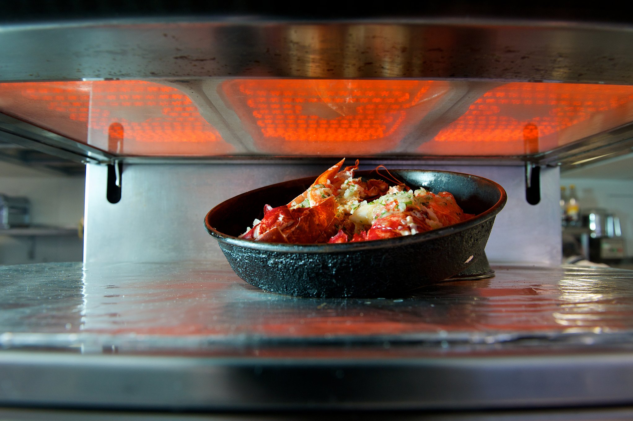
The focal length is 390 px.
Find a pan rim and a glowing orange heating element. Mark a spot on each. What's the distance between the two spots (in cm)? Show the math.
Pan rim: pixel (359, 245), depth: about 25.1 cm
Glowing orange heating element: pixel (328, 111), depth: about 37.7 cm
Difference across the image: about 11.7 cm
Depth difference = 37.7 - 25.1 = 12.6 cm
Distance = sqrt(difference across the image^2 + depth difference^2) = sqrt(11.7^2 + 12.6^2) = 17.2 cm
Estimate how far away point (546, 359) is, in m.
0.195
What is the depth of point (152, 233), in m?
0.548
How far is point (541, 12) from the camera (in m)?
0.223
